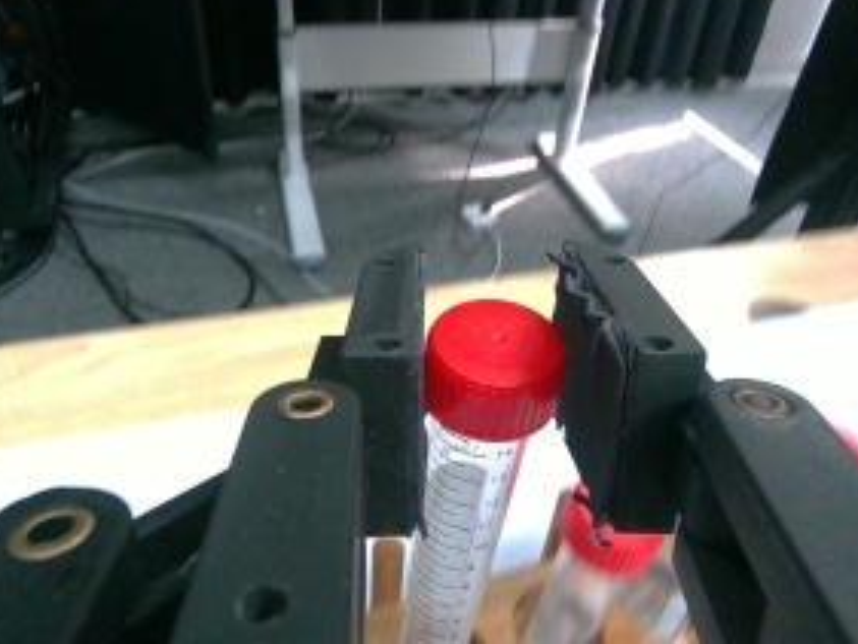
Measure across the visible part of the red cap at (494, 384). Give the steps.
Real span ~ 2.2 cm
Opposite edges: (494, 300), (494, 441)
Span in pixels = 441 - 300 = 141 px
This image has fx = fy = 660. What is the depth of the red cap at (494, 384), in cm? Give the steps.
Distance = focal length * real span / span in pixels = 660 * 2.2 / 141 = 10.3 cm
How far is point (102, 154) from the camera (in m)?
1.75
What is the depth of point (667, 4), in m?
2.10
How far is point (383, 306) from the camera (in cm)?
8.5
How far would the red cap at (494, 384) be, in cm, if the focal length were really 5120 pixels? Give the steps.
Distance = focal length * real span / span in pixels = 5120 * 2.2 / 141 = 79.9 cm
